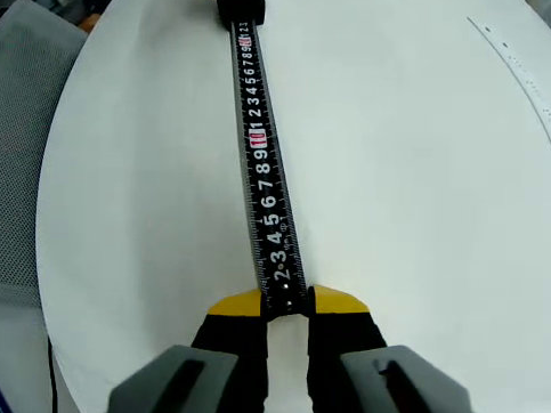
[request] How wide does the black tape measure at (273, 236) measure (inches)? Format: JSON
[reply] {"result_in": 0.9}
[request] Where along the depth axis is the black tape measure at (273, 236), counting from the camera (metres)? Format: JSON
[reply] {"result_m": 0.121}
